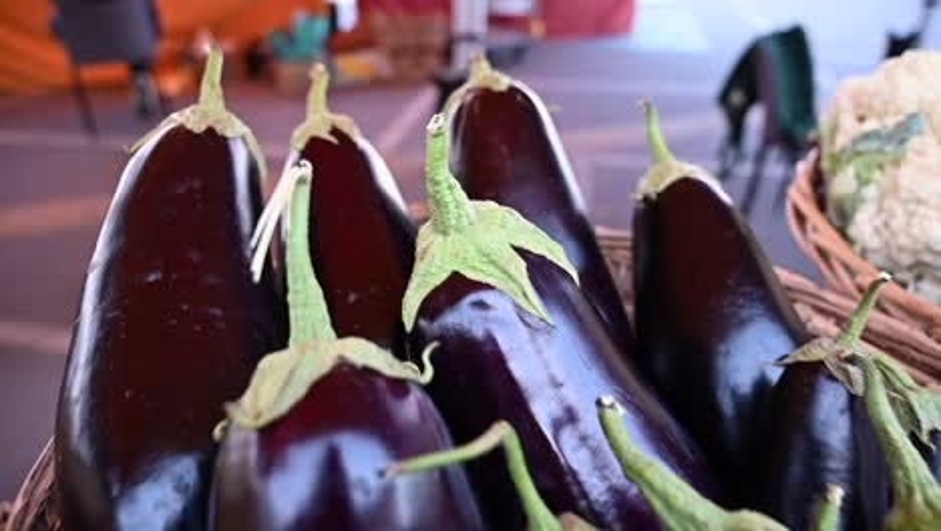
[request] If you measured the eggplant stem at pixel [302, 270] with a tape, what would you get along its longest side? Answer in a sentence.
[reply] The longest measurement of the eggplant stem at pixel [302, 270] is around 6.3 centimetres.
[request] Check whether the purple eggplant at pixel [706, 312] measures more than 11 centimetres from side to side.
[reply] Nope
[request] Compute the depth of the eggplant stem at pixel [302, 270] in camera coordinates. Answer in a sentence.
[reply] Looking through the camera, the eggplant stem at pixel [302, 270] is about 50.4 centimetres away.
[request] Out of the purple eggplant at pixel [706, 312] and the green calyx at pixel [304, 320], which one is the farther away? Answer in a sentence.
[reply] Depth comparison of the purple eggplant at pixel [706, 312] and the green calyx at pixel [304, 320]: the farther is the purple eggplant.
